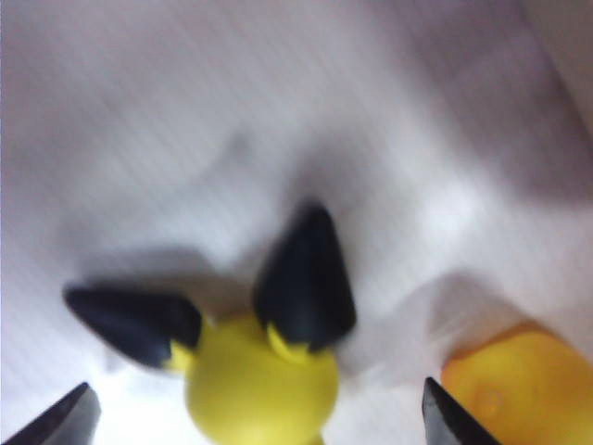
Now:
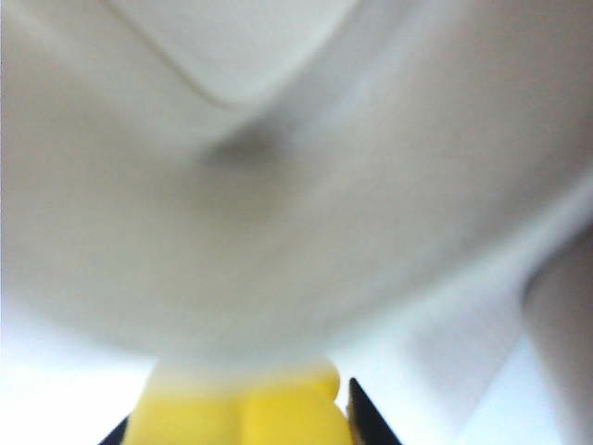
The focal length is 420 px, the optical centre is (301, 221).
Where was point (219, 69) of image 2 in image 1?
out of view
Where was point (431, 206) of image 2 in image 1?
out of view
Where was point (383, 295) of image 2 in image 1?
out of view
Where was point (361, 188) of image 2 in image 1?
out of view
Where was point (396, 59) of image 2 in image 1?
out of view
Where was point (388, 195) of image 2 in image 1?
out of view
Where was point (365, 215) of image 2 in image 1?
out of view
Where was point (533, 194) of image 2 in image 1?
out of view
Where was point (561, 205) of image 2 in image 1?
out of view
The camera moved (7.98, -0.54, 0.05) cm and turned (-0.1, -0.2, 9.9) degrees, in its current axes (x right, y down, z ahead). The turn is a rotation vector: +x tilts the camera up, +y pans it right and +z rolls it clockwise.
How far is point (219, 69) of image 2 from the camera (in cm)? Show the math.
Same point in image 1: out of view, so can't triangulate
Depth ≈ 8.4 cm
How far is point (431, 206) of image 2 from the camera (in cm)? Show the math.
Same point in image 1: out of view, so can't triangulate
Depth ≈ 10.3 cm
